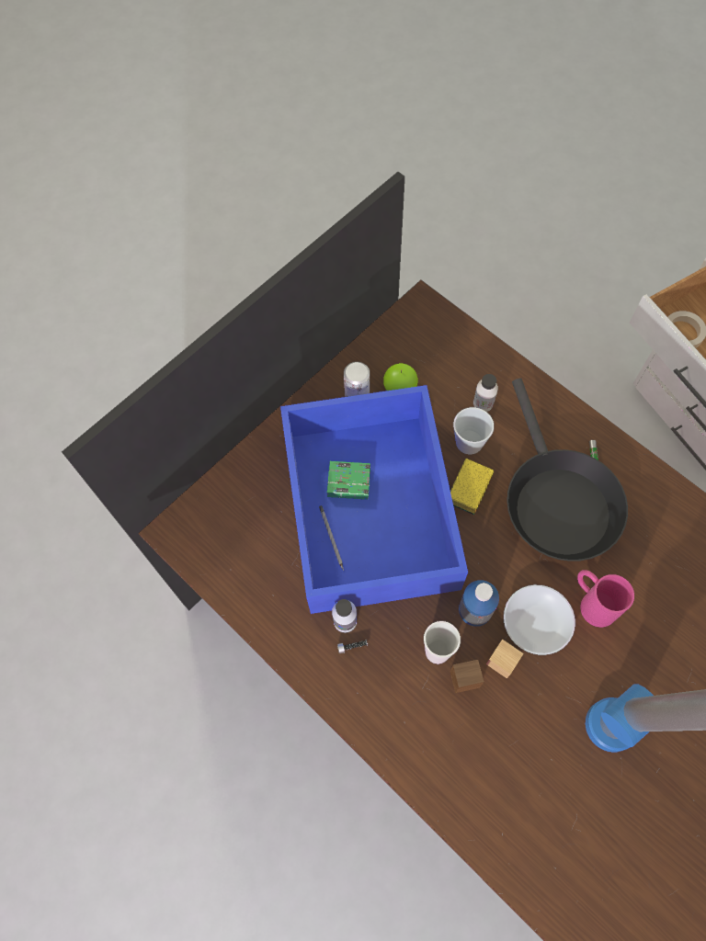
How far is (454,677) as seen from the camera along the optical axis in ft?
4.999

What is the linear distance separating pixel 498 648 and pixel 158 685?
120.0cm

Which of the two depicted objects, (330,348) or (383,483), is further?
(330,348)

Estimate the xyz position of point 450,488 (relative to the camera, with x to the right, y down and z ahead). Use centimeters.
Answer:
(20.4, 3.7, 172.2)

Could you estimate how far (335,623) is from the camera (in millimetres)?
1565

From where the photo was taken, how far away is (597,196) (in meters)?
3.056

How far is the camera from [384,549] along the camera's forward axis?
1668mm

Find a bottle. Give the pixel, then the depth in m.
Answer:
[485,392], 1.725 m

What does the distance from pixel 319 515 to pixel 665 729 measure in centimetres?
76.5

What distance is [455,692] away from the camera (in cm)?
155.0

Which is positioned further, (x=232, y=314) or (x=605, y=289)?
(x=605, y=289)

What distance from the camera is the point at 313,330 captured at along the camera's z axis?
1865 mm

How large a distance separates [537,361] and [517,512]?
1207mm

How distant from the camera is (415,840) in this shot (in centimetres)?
218.7

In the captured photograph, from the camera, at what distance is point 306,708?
2330 mm

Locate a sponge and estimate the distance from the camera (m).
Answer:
(471, 486), 1.689 m

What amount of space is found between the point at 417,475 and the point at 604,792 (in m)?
0.694

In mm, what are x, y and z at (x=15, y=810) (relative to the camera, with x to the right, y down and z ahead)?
(-912, 917, 2236)

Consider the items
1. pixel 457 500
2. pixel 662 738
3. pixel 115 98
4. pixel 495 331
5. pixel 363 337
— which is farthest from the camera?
pixel 115 98
